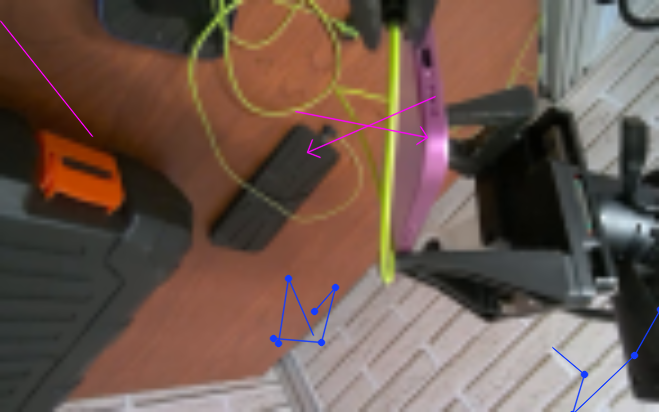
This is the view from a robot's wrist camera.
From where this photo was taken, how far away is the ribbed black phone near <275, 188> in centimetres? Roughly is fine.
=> 35
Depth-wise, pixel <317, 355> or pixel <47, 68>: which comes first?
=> pixel <47, 68>
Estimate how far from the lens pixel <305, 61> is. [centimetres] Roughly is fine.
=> 28
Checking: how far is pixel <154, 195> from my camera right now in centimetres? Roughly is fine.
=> 25
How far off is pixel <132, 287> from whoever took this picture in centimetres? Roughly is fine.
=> 24
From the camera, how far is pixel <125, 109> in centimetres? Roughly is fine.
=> 25
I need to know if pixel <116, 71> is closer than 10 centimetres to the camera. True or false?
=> False
